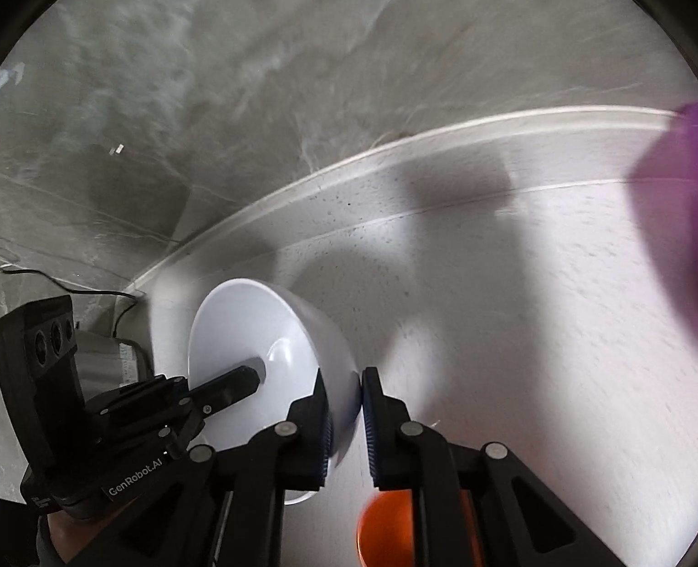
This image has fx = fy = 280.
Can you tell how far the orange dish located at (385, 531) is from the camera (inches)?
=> I'd estimate 4.5 inches.
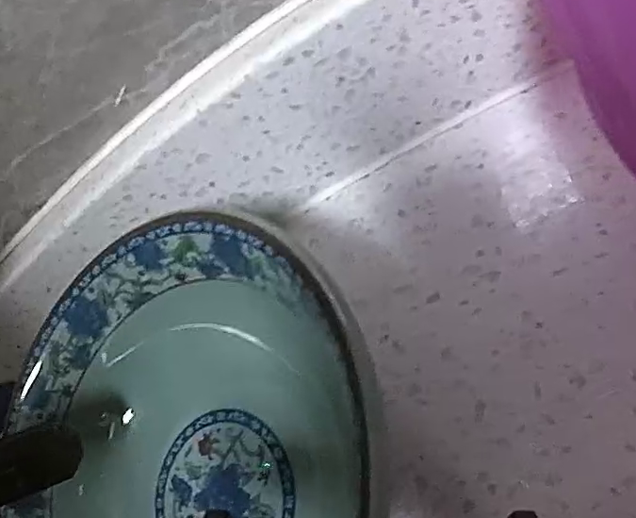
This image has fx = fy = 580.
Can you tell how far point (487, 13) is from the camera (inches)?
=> I'd estimate 5.8 inches.
